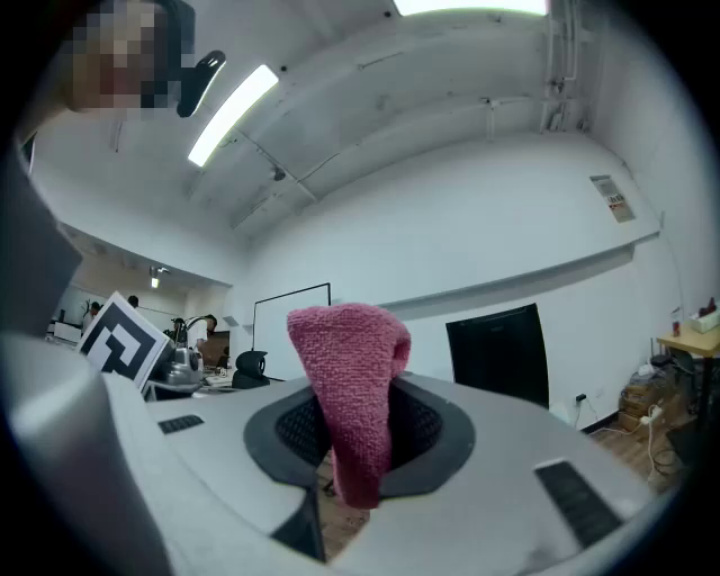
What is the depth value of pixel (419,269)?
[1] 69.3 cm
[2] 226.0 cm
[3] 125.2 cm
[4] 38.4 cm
3
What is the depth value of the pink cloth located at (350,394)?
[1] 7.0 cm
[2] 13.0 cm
1
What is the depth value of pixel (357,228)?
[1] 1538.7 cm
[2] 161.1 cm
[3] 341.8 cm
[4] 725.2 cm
2
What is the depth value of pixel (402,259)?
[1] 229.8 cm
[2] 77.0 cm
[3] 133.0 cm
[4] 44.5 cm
3
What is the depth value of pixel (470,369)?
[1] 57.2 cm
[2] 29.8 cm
1
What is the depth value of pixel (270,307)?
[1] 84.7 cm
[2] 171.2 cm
2
